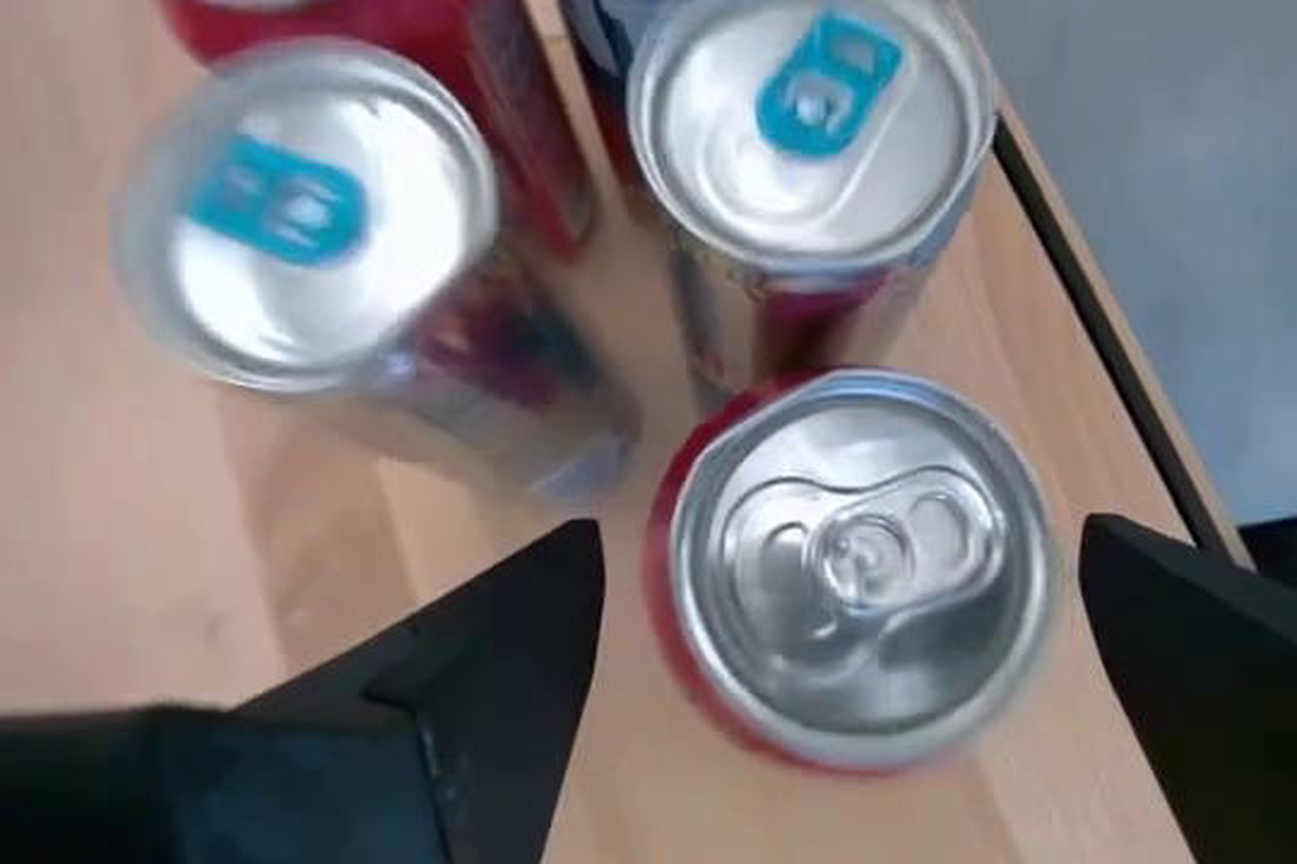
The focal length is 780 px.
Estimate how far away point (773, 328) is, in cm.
12.3
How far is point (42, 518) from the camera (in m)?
0.26
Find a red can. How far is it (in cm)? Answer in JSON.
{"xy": [470, 37], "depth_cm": 15.0}
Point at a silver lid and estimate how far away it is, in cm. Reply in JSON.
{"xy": [306, 215], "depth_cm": 10.3}
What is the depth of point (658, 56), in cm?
10.8
